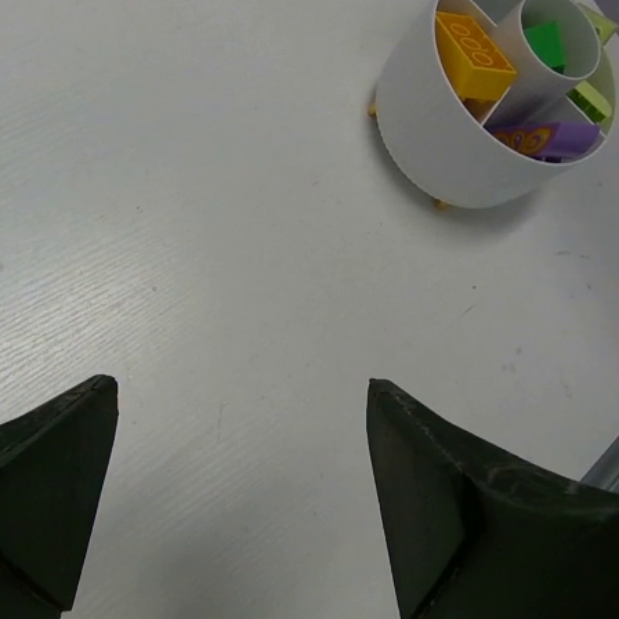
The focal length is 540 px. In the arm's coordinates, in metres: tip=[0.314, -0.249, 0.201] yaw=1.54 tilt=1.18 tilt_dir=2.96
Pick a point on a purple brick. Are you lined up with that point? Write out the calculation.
Purple brick: at (553, 136)
Spot straight below the gripper: (149, 434)
Error right in the image ≈ 0.211 m
Error up in the image ≈ 0.171 m
Image right, in the arm's axes = (cos(yaw), sin(yaw)) = (cos(1.54), sin(1.54)) = (0.031, 1.000)
Image up, in the arm's axes = (-sin(yaw), cos(yaw)) = (-1.000, 0.031)
Move = error right × image right + error up × image up = 0.211 × (0.031, 1.000) + 0.171 × (-1.000, 0.031) = (-0.164, 0.216) m
Target = tip + move = (0.314, -0.249) + (-0.164, 0.216) = (0.150, -0.033) m
Length of the move = √((-0.164)² + 0.216²) = 0.271 m
Lined up (within 0.02 m)? 0.271 ≥ 0.02, so no
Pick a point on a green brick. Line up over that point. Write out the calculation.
Green brick: at (543, 43)
Spot straight below the gripper: (149, 434)
Error right in the image ≈ 0.215 m
Error up in the image ≈ 0.237 m
Image right, in the arm's axes = (cos(yaw), sin(yaw)) = (cos(1.54), sin(1.54)) = (0.031, 1.000)
Image up, in the arm's axes = (-sin(yaw), cos(yaw)) = (-1.000, 0.031)
Move = error right × image right + error up × image up = 0.215 × (0.031, 1.000) + 0.237 × (-1.000, 0.031) = (-0.230, 0.222) m
Target = tip + move = (0.314, -0.249) + (-0.230, 0.222) = (0.084, -0.027) m
Length of the move = √((-0.230)² + 0.222²) = 0.320 m
Lined up already (within 0.02 m)? 0.320 ≥ 0.02, so no
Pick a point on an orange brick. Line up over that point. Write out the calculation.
Orange brick: at (474, 54)
Spot straight below the gripper: (149, 434)
Error right in the image ≈ 0.165 m
Error up in the image ≈ 0.220 m
Image right, in the arm's axes = (cos(yaw), sin(yaw)) = (cos(1.54), sin(1.54)) = (0.031, 1.000)
Image up, in the arm's axes = (-sin(yaw), cos(yaw)) = (-1.000, 0.031)
Move = error right × image right + error up × image up = 0.165 × (0.031, 1.000) + 0.220 × (-1.000, 0.031) = (-0.215, 0.172) m
Target = tip + move = (0.314, -0.249) + (-0.215, 0.172) = (0.099, -0.077) m
Length of the move = √((-0.215)² + 0.172²) = 0.275 m
Lined up already (within 0.02 m)? 0.275 ≥ 0.02, so no
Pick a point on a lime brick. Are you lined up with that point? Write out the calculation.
Lime brick: at (589, 101)
Spot straight below the gripper: (149, 434)
Error right in the image ≈ 0.264 m
Error up in the image ≈ 0.217 m
Image right, in the arm's axes = (cos(yaw), sin(yaw)) = (cos(1.54), sin(1.54)) = (0.031, 1.000)
Image up, in the arm's axes = (-sin(yaw), cos(yaw)) = (-1.000, 0.031)
Move = error right × image right + error up × image up = 0.264 × (0.031, 1.000) + 0.217 × (-1.000, 0.031) = (-0.209, 0.271) m
Target = tip + move = (0.314, -0.249) + (-0.209, 0.271) = (0.105, 0.022) m
Length of the move = √((-0.209)² + 0.271²) = 0.342 m
Lined up (within 0.02 m)? 0.342 ≥ 0.02, so no
